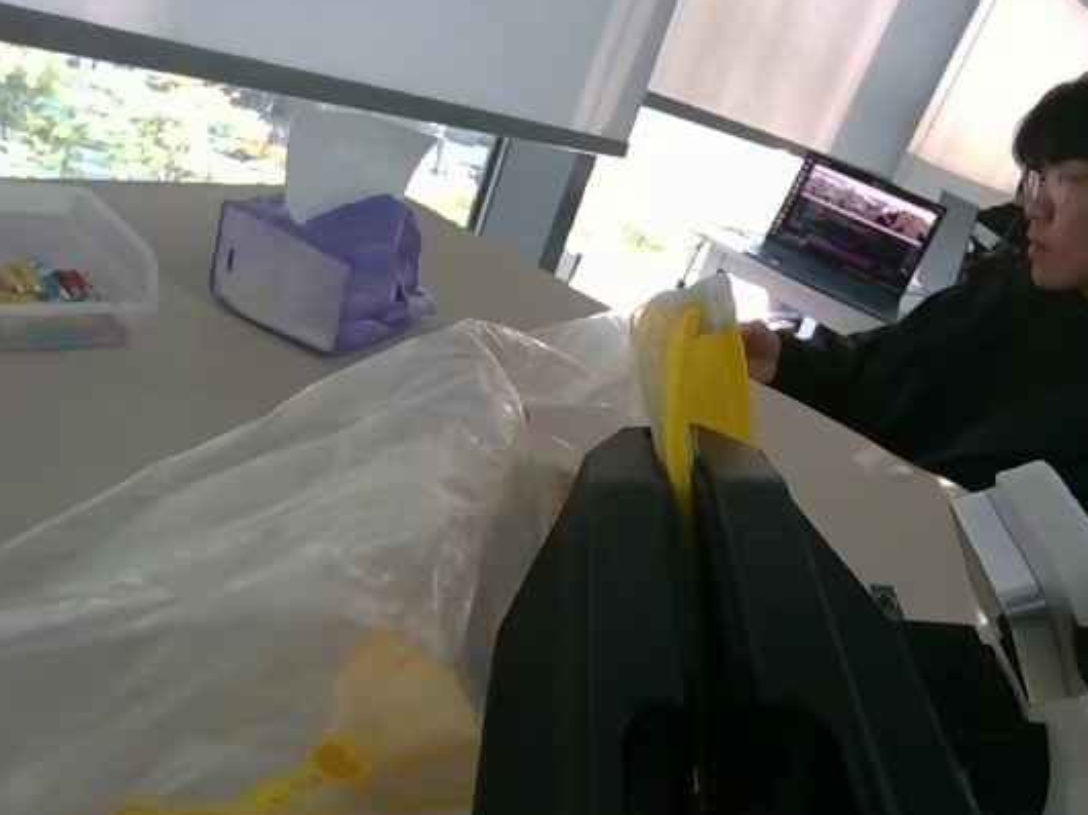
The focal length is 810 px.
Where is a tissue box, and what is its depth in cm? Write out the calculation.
Location: (327, 282)
Edges: (212, 271), (417, 275)
Size in the image = √((417 - 212)² + (275 - 271)²) = 205 px
Physical size ≈ 12.4 cm
Distance = focal length · physical size / size in the image = 810 · 12.4 / 205 = 49.0 cm
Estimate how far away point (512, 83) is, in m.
1.100
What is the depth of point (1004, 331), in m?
0.901
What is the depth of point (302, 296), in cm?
46.0
